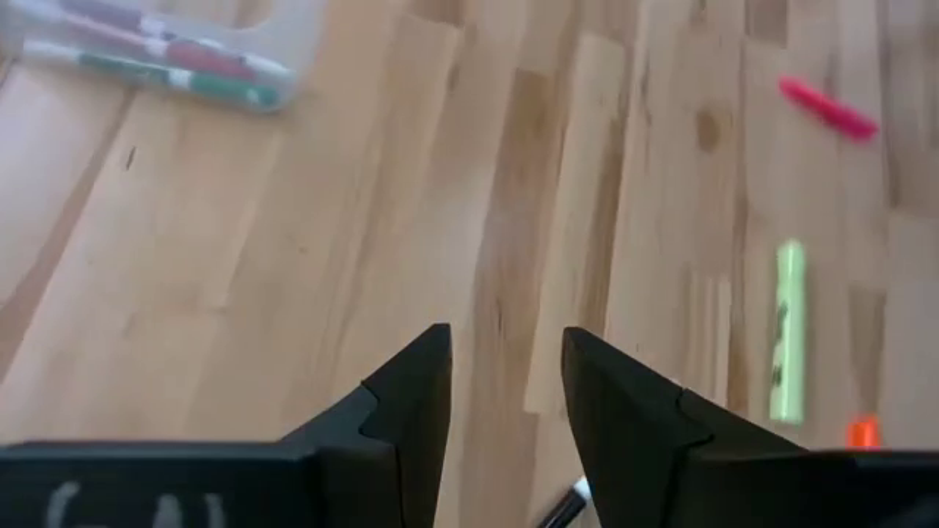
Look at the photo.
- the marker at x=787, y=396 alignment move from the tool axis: right by 18.8 cm, down by 12.2 cm
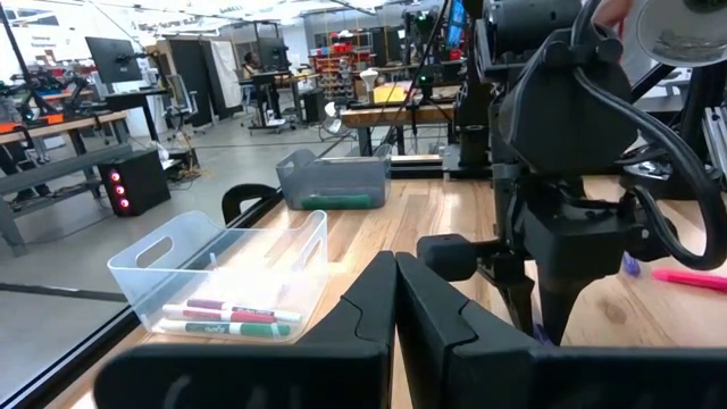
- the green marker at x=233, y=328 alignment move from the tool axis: left by 13.9 cm, down by 17.6 cm
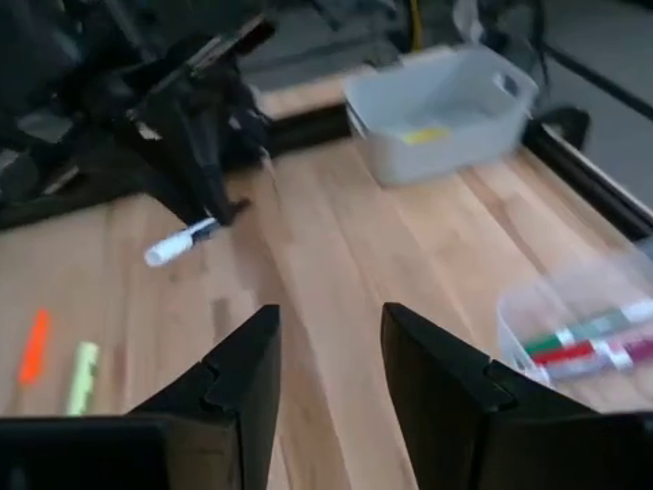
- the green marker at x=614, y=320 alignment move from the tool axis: right by 24.4 cm, down by 12.4 cm
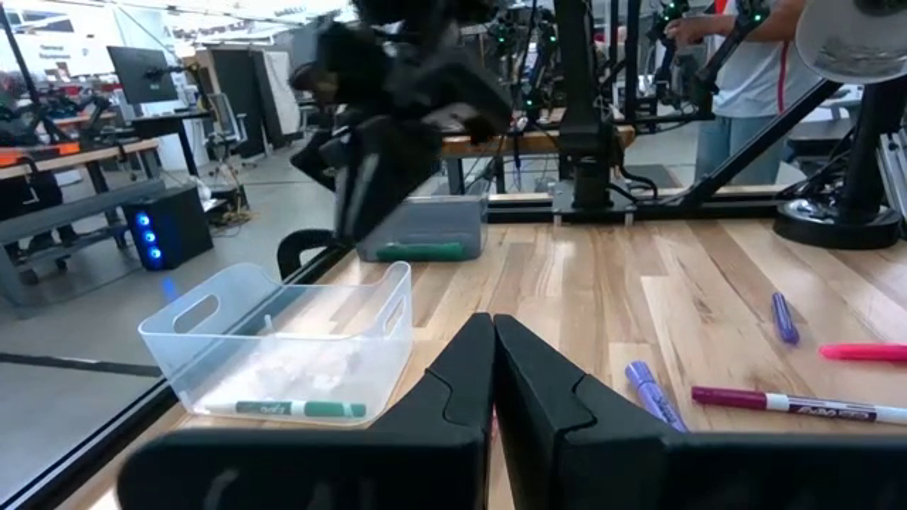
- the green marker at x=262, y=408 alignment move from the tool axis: left by 16.4 cm, down by 17.9 cm
